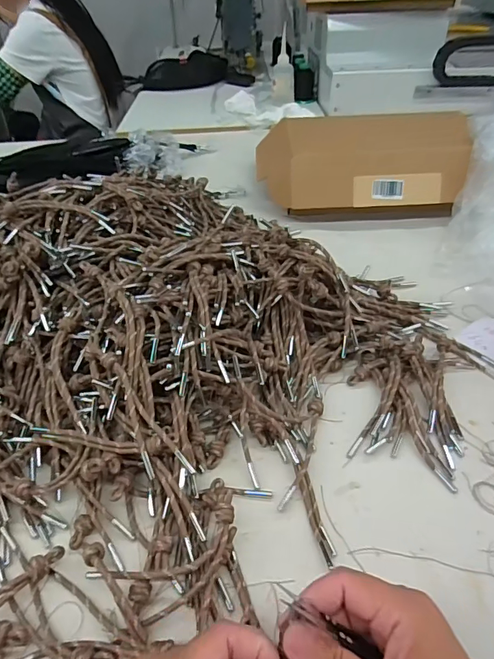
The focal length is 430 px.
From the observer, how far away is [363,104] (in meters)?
1.116

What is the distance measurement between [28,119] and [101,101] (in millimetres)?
643

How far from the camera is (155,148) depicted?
903 millimetres

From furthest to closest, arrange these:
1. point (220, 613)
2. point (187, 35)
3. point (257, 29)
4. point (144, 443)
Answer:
point (187, 35) → point (257, 29) → point (144, 443) → point (220, 613)

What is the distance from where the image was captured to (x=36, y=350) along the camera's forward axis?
46.1 centimetres

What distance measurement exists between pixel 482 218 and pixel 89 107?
1.337 metres

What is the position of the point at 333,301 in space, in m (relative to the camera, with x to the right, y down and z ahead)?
(0.100, -0.032, 0.493)

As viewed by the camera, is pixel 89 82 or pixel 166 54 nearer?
pixel 89 82

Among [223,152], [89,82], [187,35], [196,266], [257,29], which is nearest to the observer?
[196,266]

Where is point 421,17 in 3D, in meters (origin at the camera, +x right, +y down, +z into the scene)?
(0.450, -0.805, 1.100)

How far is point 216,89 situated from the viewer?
4.428ft

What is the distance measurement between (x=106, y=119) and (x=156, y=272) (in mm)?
1283

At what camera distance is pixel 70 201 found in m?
0.544

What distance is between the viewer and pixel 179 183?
690 millimetres

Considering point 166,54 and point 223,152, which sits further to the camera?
point 166,54

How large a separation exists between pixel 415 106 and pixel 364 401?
99.0 cm

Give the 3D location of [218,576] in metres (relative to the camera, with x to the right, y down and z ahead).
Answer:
(-0.022, 0.193, 0.333)

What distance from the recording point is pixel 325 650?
21.8 cm

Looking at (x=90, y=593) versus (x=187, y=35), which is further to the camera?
(x=187, y=35)

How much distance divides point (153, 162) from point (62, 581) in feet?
2.552

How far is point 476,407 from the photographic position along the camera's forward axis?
0.446 meters

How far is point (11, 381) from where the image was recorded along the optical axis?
462 millimetres

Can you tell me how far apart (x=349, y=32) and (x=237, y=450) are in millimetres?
1133
